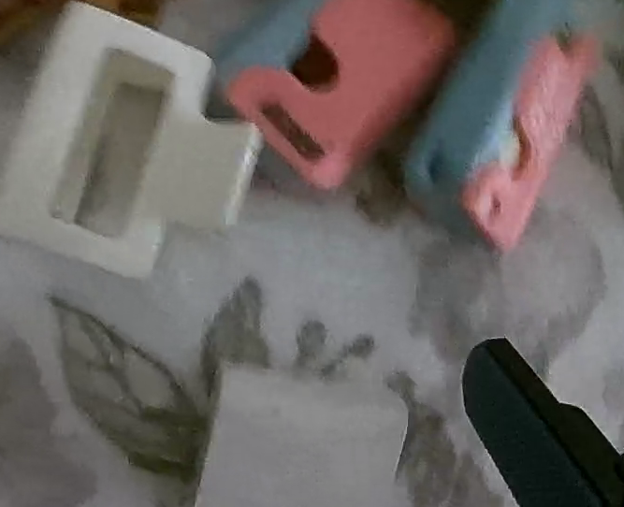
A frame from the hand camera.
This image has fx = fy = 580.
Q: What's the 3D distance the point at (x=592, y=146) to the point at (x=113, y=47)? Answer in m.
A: 0.154
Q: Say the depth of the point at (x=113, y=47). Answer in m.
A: 0.117
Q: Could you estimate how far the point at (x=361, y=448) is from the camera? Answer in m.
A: 0.139
